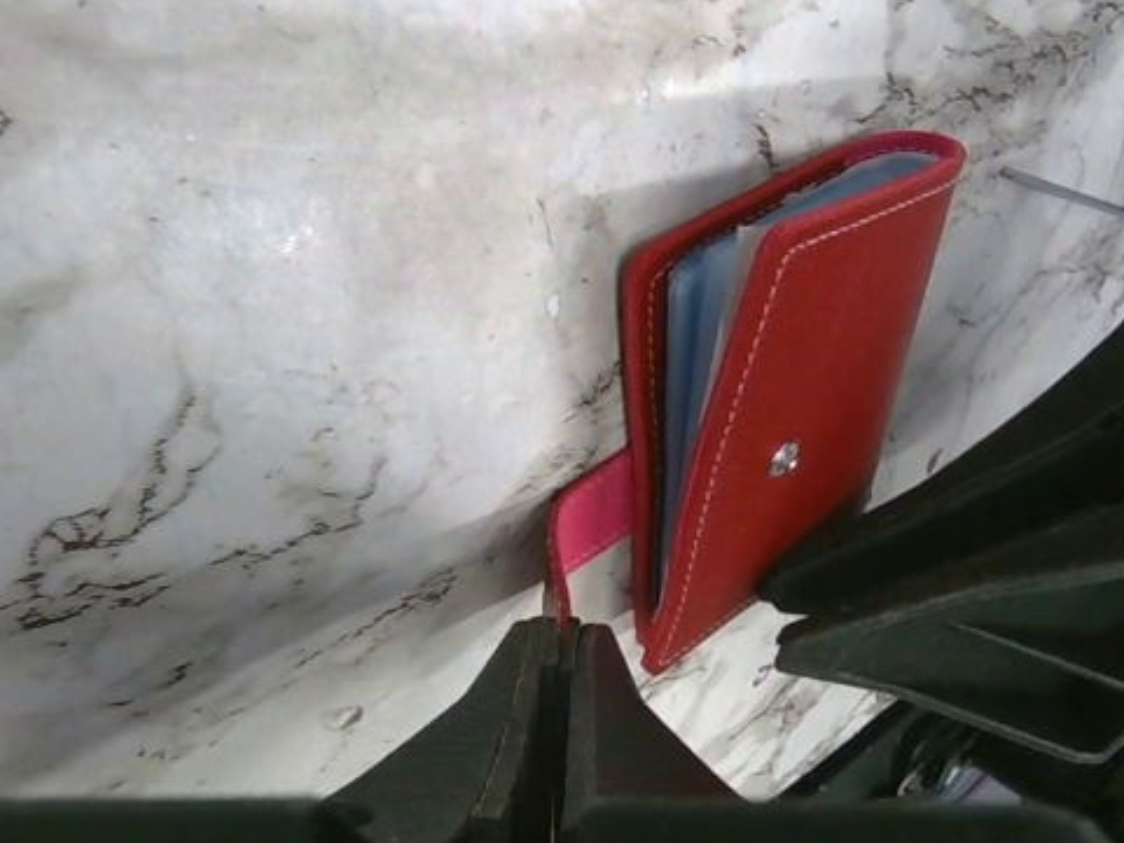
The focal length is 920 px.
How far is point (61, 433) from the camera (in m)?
0.104
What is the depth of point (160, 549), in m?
0.120
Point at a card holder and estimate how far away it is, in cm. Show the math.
Position in the image: (793, 421)
Edge pixels: (662, 669), (808, 161)
Span in the image = √((808 - 662)² + (669 - 161)²) = 529 px
Real span ≈ 10.5 cm
Distance = focal length × real span / span in the image = 920 × 10.5 / 529 = 18.3 cm
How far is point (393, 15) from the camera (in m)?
0.108
